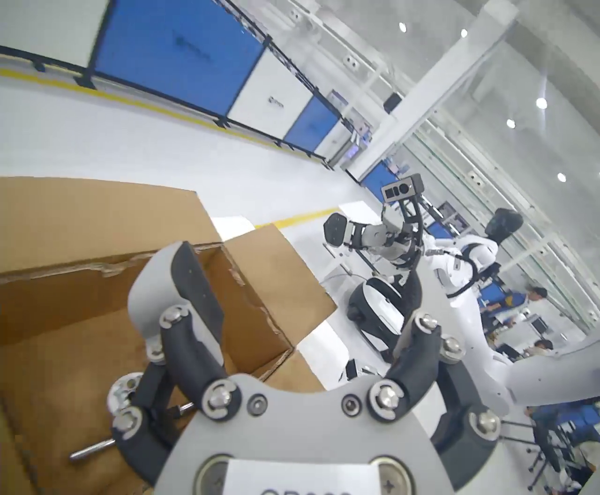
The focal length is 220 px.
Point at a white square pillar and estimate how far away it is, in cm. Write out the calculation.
Location: (422, 94)
Opposite edges: (420, 78), (444, 99)
Size in pixels = √((444 - 420)² + (99 - 78)²) = 32 px
Actual size ≈ 79.4 cm
Depth = focal length × actual size / size in pixels = 220 × 79.4 / 32 = 545.9 cm
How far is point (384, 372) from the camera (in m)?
1.71
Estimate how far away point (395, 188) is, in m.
0.39
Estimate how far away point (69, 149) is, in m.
1.19
